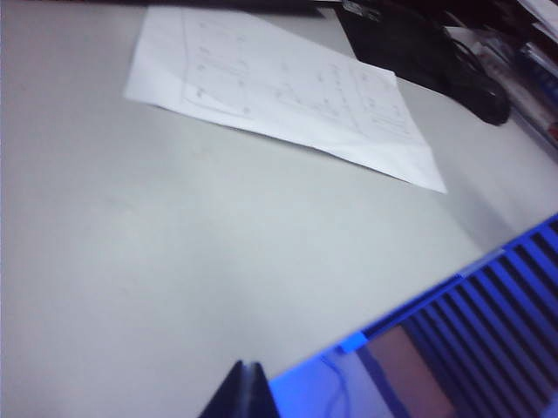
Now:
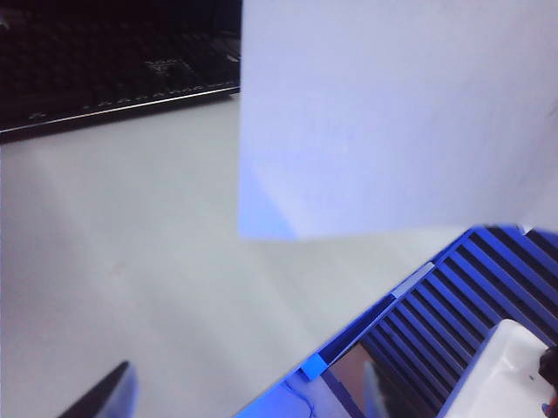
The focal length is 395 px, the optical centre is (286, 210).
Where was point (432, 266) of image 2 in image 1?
[501, 251]
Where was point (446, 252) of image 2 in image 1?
[519, 239]
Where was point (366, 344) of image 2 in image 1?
[407, 328]
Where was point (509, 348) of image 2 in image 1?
out of view
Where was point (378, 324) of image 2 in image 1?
[424, 308]
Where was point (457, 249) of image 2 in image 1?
[532, 237]
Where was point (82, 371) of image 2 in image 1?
[157, 254]
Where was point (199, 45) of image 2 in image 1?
out of view
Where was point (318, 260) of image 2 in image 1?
[424, 198]
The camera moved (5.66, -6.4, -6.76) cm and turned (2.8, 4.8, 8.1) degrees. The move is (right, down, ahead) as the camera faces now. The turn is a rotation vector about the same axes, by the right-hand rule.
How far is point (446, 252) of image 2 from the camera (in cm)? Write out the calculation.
In image 1: (519, 239)
Lens distortion: small
Corrected for the turn = (519, 239) rotated by (-2.8, -4.8, -8.1) degrees = (480, 227)
Disparity in x = 480 − 446 = 34 px
Pixels from centre = 480 − 286 = 194 px
Depth = (focal length × move right − pixels from centre × move ahead) ÷ disparity = (395 × 5.66 − 194 × (-6.76)) ÷ 34 = (2235.7 − (-1311.44)) ÷ 34 = 3547.14 ÷ 34 = 104.3 cm
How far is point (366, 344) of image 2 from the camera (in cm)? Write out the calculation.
In image 1: (407, 328)
Lens distortion: small
Corrected for the turn = (407, 328) rotated by (-2.8, -4.8, -8.1) degrees = (390, 330)
Disparity in x = 390 − 366 = 24 px
Pixels from centre = 390 − 286 = 104 px
Depth = (focal length × move right − pixels from centre × move ahead) ÷ disparity = (395 × 5.66 − 104 × (-6.76)) ÷ 24 = (2235.7 − (-703.04)) ÷ 24 = 2938.74 ÷ 24 = 122.4 cm
